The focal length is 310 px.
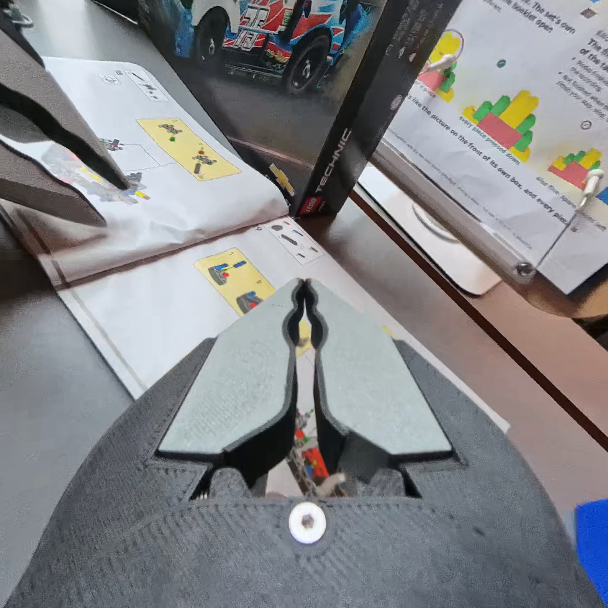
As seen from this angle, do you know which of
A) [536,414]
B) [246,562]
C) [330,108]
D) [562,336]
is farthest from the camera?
[562,336]

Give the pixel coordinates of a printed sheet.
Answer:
(559, 110)

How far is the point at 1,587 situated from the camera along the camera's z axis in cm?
11.0

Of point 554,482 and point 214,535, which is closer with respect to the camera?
point 214,535

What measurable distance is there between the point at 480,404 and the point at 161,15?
533mm

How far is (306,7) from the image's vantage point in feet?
0.739

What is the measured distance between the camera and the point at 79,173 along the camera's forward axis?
228 mm

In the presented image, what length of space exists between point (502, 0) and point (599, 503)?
0.399 meters

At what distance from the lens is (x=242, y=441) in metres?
0.065

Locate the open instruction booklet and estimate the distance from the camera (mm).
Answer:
(161, 313), 192 mm

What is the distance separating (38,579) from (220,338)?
6.0cm

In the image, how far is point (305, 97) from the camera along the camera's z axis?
0.813 ft

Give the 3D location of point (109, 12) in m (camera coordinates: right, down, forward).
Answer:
(-0.250, -0.375, 0.409)

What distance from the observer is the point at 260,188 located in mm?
282

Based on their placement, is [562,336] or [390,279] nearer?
[390,279]

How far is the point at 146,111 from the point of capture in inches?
12.25

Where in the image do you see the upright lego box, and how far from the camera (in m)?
(276,74), 0.265 m

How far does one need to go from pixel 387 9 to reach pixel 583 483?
1.208ft

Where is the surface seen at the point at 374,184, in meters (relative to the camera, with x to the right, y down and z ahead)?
(0.094, -0.158, 0.411)

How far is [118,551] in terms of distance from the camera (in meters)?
0.046
